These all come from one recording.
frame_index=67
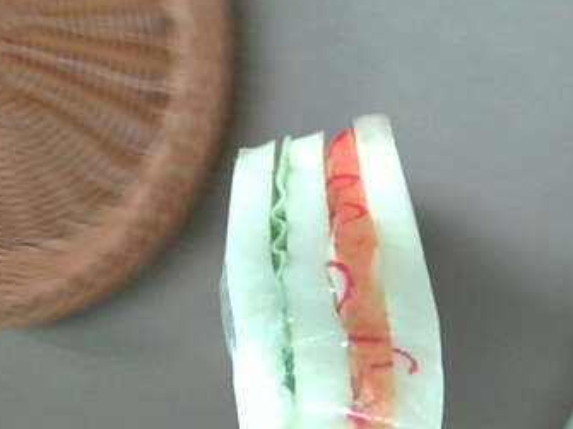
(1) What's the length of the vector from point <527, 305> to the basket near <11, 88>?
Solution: about 296 mm
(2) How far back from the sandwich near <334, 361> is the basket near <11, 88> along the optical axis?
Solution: about 254 mm
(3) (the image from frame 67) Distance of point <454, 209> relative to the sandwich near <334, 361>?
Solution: about 226 mm
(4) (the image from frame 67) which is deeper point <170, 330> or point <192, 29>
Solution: point <170, 330>
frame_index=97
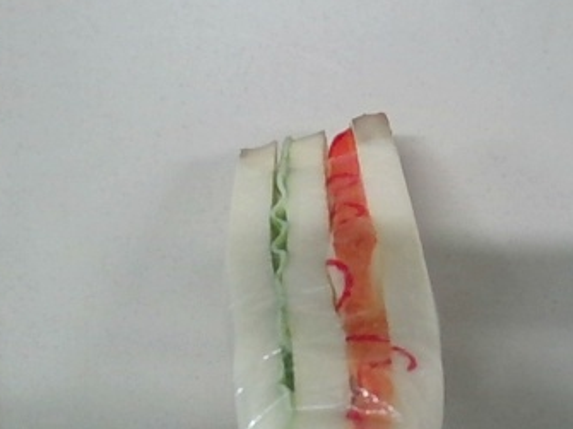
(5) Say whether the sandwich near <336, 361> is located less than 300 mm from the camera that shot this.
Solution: yep
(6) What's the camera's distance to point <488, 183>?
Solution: about 229 mm
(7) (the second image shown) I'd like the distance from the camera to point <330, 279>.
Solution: about 145 mm
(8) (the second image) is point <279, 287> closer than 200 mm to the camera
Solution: yep
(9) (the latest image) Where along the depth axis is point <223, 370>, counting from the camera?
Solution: about 255 mm
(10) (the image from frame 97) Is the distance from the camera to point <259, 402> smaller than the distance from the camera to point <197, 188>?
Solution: yep
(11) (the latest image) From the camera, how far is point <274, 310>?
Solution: about 144 mm
